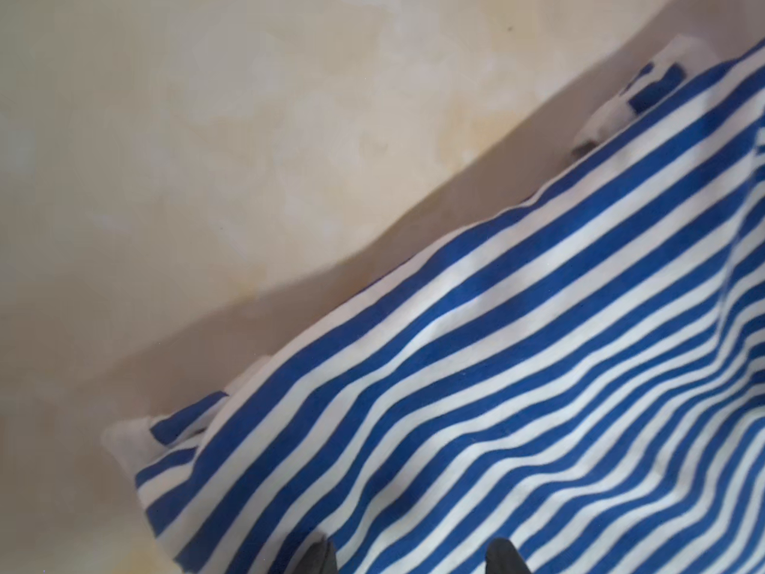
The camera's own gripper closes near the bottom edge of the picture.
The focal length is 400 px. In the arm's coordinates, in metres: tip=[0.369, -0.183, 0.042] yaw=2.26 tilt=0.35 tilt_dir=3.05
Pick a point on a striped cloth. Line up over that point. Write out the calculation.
Striped cloth: at (566, 390)
Where the gripper would land: (390, 528)
Gap right in the image ≈ 0.049 m
Gap up in the image ≈ 0.034 m
Image right, in the arm's axes = (cos(yaw), sin(yaw)) = (cos(2.26), sin(2.26)) = (-0.636, 0.772)
Image up, in the arm's axes = (-sin(yaw), cos(yaw)) = (-0.772, -0.636)
Move = gap right × image right + gap up × image up = 0.049 × (-0.636, 0.772) + 0.034 × (-0.772, -0.636) = (-0.057, 0.016) m
New position = tip + move = (0.369, -0.183) + (-0.057, 0.016) = (0.312, -0.167) m
Length of the move = √((-0.057)² + 0.016²) = 0.059 m
Already lined up (within 0.02 m)? 0.059 ≥ 0.02, so no
